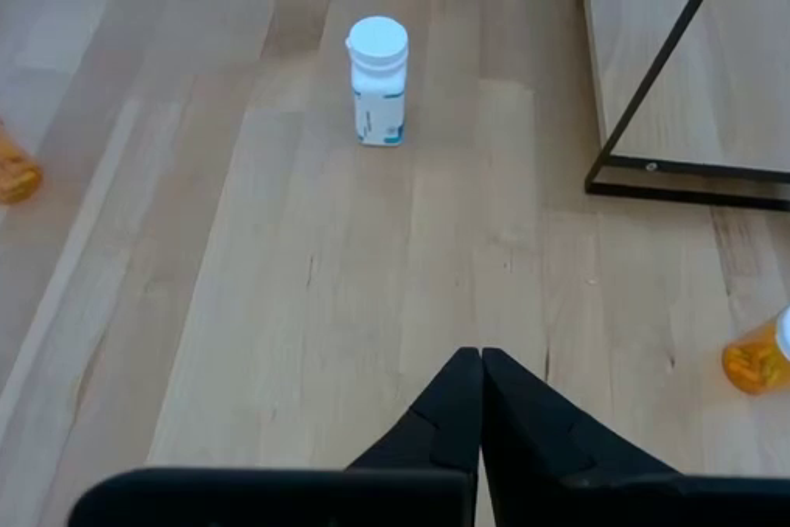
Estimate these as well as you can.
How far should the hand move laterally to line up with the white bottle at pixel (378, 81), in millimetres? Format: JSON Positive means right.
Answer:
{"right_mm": -49}
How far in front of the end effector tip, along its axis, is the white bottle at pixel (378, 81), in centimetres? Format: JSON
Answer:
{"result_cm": 27.2}
